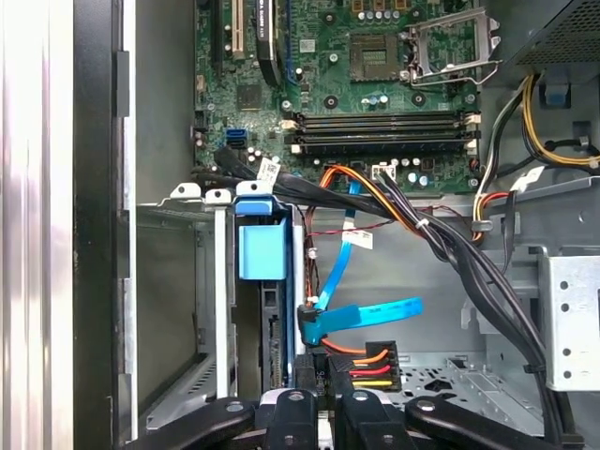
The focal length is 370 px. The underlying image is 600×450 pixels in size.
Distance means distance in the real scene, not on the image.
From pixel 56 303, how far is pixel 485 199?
393 millimetres

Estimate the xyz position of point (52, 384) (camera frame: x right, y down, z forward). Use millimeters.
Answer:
(-233, 147, 348)

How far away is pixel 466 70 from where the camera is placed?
0.301 m

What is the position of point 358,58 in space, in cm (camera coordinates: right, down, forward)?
(5.3, -14.7, 32.0)

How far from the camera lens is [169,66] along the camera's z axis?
269 millimetres

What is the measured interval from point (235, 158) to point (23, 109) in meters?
0.250

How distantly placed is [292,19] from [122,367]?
0.998 ft

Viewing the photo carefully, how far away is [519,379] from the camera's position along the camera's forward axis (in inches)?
10.33

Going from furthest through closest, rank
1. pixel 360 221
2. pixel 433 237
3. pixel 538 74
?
pixel 538 74
pixel 360 221
pixel 433 237

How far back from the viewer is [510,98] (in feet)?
1.049

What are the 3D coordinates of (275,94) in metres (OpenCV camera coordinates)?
(-0.020, -0.118, 0.324)

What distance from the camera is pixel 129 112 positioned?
174mm

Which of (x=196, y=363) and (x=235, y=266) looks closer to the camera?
(x=235, y=266)

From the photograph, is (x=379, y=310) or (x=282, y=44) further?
(x=282, y=44)

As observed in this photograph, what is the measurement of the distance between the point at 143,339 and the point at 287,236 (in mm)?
111

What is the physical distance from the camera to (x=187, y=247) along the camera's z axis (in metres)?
0.314

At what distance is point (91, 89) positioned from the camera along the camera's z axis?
6.65 inches

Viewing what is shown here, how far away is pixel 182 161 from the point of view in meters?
0.291

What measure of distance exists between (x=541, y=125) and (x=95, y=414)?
38.2cm

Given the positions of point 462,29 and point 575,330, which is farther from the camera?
point 462,29

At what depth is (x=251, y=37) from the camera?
0.326 m

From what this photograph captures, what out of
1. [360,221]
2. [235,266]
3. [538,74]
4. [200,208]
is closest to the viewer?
[235,266]

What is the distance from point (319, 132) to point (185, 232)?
13.9 centimetres
